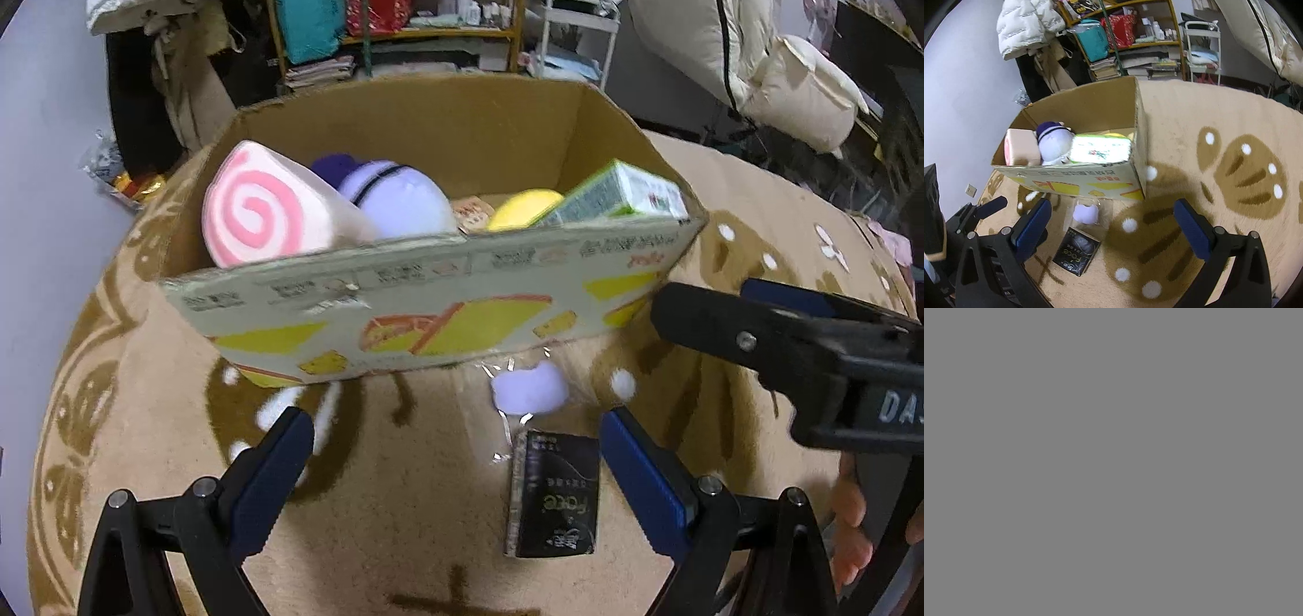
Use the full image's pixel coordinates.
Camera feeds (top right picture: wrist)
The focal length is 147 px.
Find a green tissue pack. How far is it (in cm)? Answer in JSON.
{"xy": [1099, 149], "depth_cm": 12.8}
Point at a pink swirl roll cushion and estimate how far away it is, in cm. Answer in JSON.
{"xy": [1021, 147], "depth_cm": 19.0}
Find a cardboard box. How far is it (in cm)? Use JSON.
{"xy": [1071, 182], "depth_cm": 17.0}
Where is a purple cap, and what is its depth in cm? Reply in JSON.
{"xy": [1047, 127], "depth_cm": 23.8}
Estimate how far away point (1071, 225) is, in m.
0.211
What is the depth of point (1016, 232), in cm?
6.0
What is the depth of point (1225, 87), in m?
0.287
